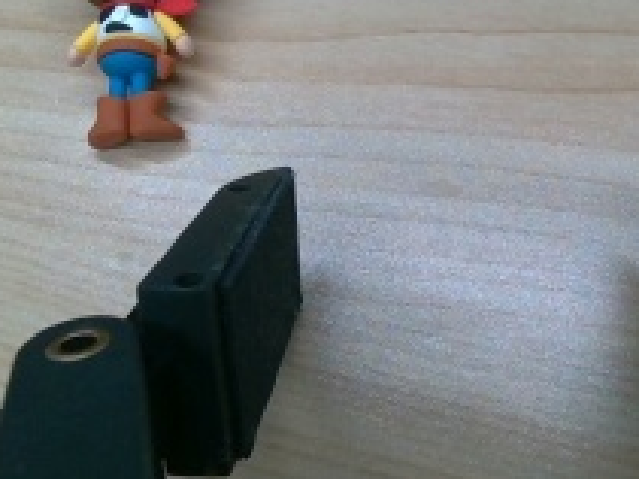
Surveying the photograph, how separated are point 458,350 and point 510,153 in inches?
1.51

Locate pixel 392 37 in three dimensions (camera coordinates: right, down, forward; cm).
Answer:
(1.5, -4.1, 13.2)

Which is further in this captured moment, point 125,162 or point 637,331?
point 125,162

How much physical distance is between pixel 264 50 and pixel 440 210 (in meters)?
0.05

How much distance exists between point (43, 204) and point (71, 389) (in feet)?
0.23

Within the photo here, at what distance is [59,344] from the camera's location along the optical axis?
0.07m

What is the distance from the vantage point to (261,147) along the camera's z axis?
4.88 inches

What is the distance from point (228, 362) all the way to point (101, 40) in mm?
77

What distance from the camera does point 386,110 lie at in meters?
0.12

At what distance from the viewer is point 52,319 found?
11.5 cm

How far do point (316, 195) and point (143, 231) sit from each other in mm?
30

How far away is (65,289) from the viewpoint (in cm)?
11.7

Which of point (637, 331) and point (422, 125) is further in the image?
point (422, 125)

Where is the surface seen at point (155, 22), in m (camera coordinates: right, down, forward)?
(-0.029, -0.040, 0.124)

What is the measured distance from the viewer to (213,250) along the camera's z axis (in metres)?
0.08

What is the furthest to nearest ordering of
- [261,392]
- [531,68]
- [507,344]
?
[531,68], [507,344], [261,392]

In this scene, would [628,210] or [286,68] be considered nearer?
[628,210]

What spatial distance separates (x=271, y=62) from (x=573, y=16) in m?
0.06

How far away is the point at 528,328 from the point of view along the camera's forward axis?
10.3 cm

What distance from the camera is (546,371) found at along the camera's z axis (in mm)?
100

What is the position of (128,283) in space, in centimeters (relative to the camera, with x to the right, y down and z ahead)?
(-3.1, 0.7, 11.6)

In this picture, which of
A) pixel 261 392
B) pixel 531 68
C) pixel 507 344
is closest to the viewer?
pixel 261 392

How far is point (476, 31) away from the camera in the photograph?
0.13 metres
